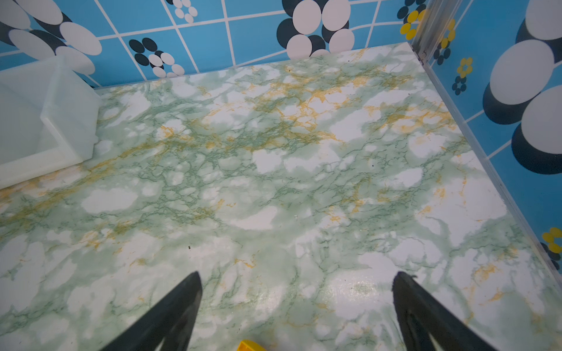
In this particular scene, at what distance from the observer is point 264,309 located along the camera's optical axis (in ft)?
0.726

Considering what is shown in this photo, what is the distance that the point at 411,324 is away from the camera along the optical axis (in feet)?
0.263

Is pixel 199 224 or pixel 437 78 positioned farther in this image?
pixel 437 78

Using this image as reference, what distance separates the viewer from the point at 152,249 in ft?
0.840

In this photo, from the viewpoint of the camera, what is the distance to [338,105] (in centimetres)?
34.3

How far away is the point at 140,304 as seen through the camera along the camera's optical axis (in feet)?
0.751

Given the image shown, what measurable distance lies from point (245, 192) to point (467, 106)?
1.367 feet

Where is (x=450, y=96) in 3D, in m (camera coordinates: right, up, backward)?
(0.306, 0.139, -0.392)

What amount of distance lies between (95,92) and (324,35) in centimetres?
45.5

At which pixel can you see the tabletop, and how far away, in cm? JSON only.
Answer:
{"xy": [274, 182], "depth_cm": 28.9}

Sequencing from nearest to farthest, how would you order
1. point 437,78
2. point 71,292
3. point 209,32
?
point 71,292 → point 209,32 → point 437,78

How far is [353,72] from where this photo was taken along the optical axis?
37.6cm

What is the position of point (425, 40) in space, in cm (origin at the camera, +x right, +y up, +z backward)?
(26.8, 25.7, -41.2)

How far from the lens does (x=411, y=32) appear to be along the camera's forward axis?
1.359 ft

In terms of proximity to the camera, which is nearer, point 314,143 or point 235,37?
point 314,143

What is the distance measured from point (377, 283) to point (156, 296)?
259 mm

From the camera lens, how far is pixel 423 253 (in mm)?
234

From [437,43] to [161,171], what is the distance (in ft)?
1.870
